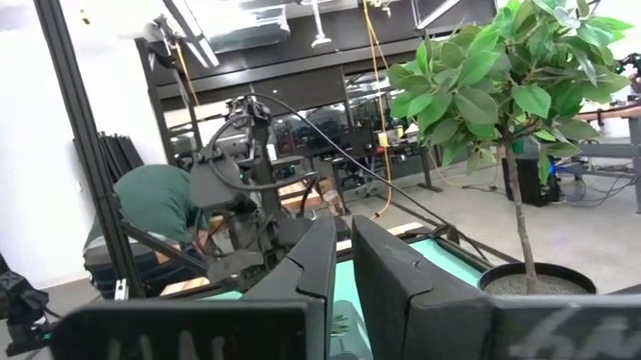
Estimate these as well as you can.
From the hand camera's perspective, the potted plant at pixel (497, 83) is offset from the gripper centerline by 0.031 m up.
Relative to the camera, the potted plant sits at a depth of 0.313 m.
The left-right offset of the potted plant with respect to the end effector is 0.162 m to the right.
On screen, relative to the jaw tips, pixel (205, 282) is lower.
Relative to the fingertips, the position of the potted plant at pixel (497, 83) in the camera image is higher.
